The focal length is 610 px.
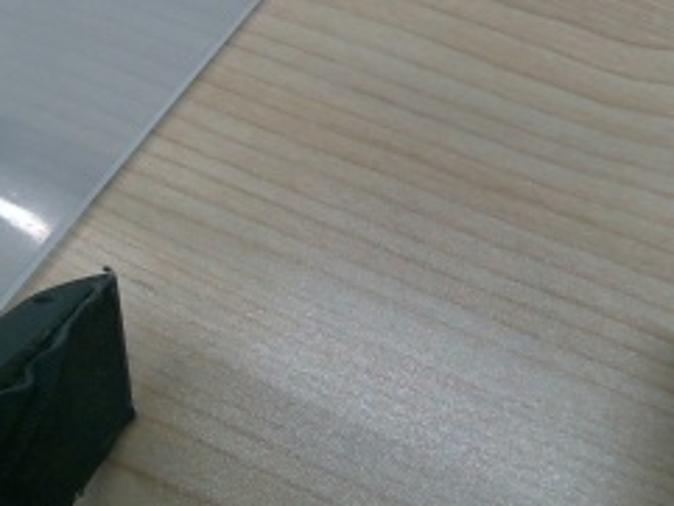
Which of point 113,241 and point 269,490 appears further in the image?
point 113,241

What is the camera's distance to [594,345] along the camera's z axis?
0.10 metres

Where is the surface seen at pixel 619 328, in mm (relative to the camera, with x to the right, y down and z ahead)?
(49, 13, 103)

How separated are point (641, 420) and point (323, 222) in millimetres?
64

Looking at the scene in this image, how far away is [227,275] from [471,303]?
4.3 cm

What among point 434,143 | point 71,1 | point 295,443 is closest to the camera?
point 295,443

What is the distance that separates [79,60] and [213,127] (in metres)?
0.04

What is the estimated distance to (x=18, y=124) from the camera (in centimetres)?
12.5

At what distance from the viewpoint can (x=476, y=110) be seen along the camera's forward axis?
4.90 inches

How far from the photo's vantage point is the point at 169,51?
133mm

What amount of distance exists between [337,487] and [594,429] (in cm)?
4.2

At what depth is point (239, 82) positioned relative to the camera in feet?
0.42

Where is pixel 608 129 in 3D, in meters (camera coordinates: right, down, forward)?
(0.055, -0.025, 0.121)

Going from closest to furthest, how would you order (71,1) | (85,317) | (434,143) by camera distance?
(85,317)
(434,143)
(71,1)

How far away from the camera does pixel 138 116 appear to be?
0.413 ft

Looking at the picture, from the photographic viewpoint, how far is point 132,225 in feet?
0.38

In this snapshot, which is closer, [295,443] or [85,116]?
[295,443]

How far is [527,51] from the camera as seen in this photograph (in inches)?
5.17

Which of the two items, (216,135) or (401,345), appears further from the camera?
(216,135)

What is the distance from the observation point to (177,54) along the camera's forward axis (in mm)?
133

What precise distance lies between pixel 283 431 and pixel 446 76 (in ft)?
0.26

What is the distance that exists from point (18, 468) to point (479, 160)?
0.301ft

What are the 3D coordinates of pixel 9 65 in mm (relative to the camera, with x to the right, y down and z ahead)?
(-70, -40, 133)
